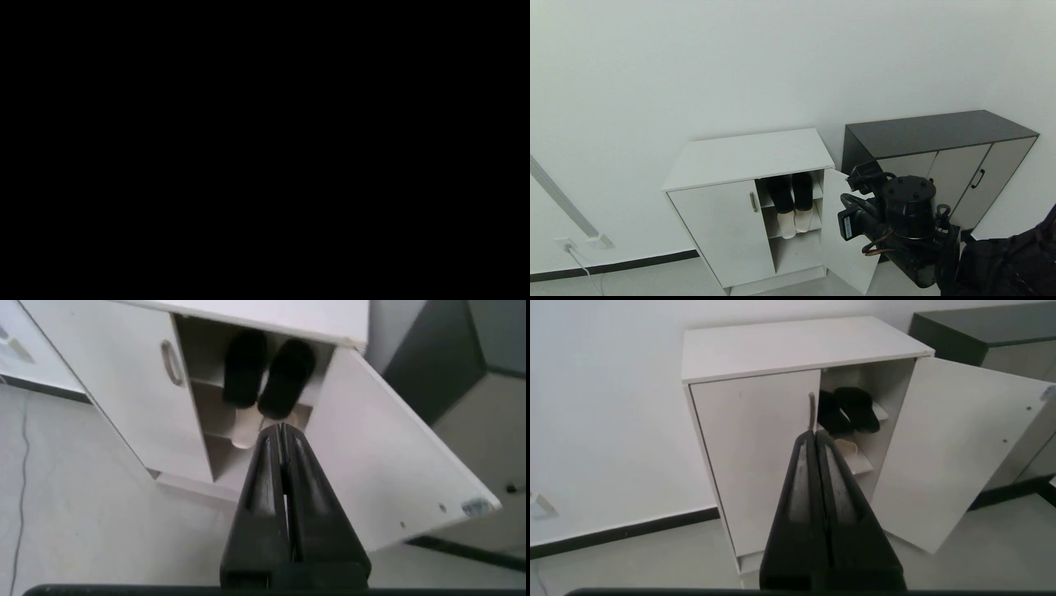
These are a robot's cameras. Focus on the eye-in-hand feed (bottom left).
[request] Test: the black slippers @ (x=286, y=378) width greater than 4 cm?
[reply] Yes
